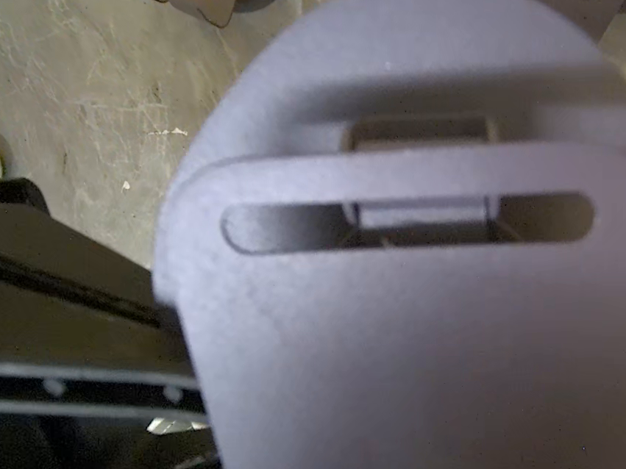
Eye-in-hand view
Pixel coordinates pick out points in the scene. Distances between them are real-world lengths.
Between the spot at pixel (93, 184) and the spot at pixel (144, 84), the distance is six centimetres.
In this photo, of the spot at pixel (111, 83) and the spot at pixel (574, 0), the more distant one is the spot at pixel (111, 83).
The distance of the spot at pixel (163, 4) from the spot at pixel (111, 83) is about five centimetres.
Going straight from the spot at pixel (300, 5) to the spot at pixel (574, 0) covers thirteen centimetres.
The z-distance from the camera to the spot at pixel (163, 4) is twenty-nine centimetres.
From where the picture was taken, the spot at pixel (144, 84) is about thirty centimetres away.
